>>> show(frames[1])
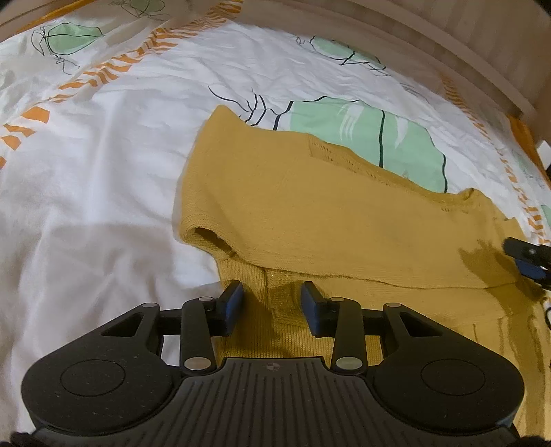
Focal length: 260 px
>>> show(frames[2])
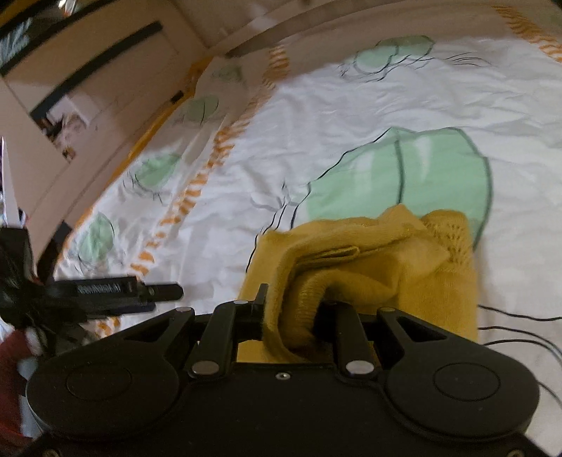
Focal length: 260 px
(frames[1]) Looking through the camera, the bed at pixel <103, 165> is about 6.3 inches away.
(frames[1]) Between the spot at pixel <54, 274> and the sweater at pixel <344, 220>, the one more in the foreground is the spot at pixel <54, 274>.
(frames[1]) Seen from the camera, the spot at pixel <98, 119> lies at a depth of 7.5 inches.
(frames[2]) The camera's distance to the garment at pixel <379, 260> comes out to 4.5 inches.
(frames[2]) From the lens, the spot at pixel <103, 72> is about 25.8 inches away.
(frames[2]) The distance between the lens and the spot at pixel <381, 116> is 13.6 inches.
